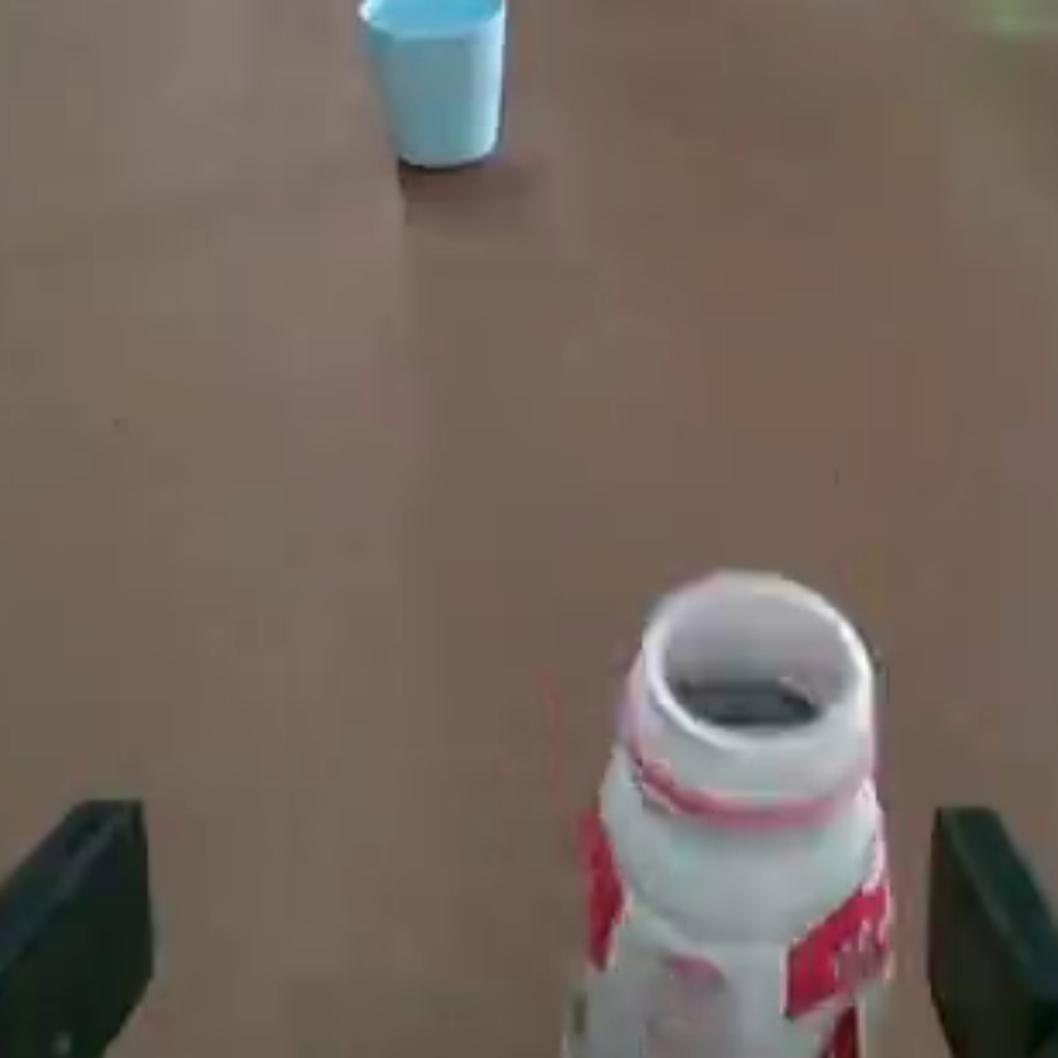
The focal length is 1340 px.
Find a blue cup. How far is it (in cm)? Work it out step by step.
Position in the image: (434, 32)
Endpoints: (376, 73), (499, 73)
Size in the image = 499 − 376 = 123 px
Real size ≈ 6.4 cm
Depth = focal length × real size / size in the image = 1340 × 6.4 / 123 = 69.7 cm
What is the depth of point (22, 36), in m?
0.87
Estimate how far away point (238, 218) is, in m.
0.69
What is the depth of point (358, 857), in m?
0.40
